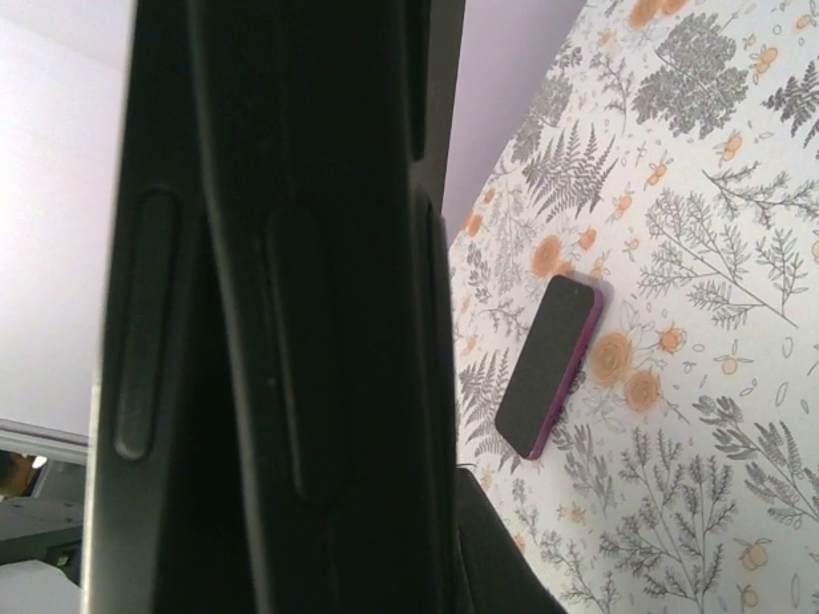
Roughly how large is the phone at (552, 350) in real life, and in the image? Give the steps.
Actual span ~ 14.4 cm
Edge pixels: (513, 447), (580, 284)
Span in the image = sqrt((580 - 513)**2 + (447 - 284)**2) = 176 px
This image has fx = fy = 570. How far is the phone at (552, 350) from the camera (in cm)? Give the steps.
Distance = focal length * actual span / span in the image = 570 * 14.4 / 176 = 46.6 cm
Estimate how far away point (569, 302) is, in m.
0.459
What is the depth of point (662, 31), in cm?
47.2
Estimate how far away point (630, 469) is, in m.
0.364
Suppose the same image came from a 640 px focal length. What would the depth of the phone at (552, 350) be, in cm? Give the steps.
Distance = focal length * actual span / span in the image = 640 * 14.4 / 176 = 52.4 cm
